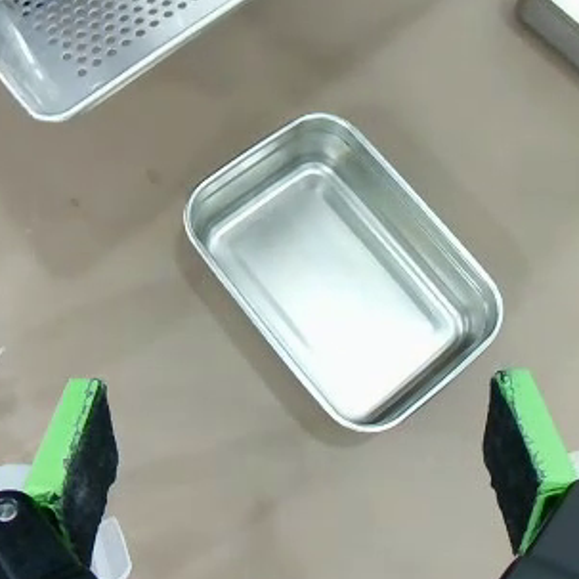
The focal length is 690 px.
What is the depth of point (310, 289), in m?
0.452
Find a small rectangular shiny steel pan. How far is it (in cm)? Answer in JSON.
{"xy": [360, 287], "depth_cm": 45.4}
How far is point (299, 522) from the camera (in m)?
0.393
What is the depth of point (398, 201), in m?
0.440
